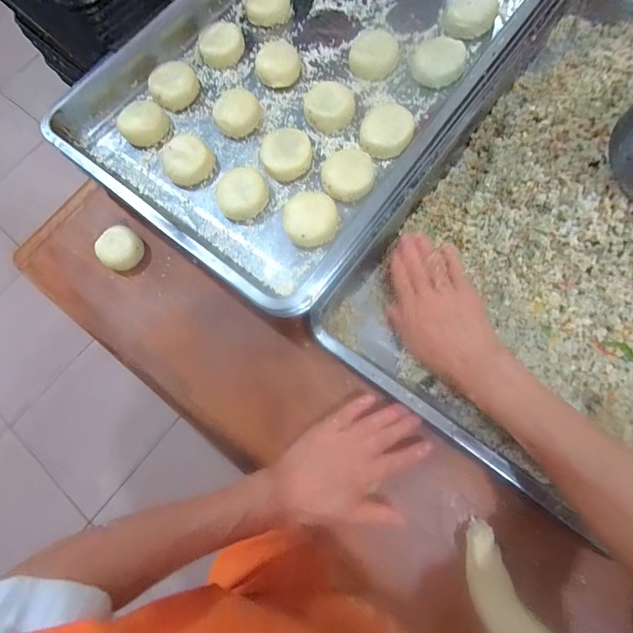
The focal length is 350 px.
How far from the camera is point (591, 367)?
0.300m

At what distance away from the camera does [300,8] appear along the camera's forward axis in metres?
0.488

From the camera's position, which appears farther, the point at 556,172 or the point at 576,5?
the point at 576,5

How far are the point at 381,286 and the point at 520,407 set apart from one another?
186 mm

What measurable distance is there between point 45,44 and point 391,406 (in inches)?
21.80

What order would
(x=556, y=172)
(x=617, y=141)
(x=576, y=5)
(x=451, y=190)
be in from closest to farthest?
(x=617, y=141) → (x=556, y=172) → (x=451, y=190) → (x=576, y=5)

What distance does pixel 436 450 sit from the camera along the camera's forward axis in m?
0.355

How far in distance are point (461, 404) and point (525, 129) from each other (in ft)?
1.051

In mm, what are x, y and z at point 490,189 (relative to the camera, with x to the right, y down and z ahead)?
(203, -149, 410)

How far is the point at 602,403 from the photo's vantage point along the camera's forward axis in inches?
11.88

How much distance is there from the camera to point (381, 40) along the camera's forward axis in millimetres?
432

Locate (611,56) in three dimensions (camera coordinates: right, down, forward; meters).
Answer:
(0.382, -0.337, 0.454)

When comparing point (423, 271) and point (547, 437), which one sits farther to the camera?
point (423, 271)

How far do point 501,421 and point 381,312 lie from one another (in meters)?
0.162

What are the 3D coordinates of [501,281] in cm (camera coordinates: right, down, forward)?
(18.2, -3.4, 34.4)

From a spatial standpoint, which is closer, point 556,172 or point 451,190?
point 556,172

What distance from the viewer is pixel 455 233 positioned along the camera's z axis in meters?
0.397

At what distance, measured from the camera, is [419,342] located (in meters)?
0.342

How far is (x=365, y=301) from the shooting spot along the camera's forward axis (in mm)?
399

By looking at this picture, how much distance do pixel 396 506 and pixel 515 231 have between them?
303 millimetres

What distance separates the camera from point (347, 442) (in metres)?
0.336

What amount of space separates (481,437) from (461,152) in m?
0.341

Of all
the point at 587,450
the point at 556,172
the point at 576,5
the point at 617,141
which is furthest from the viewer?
the point at 576,5
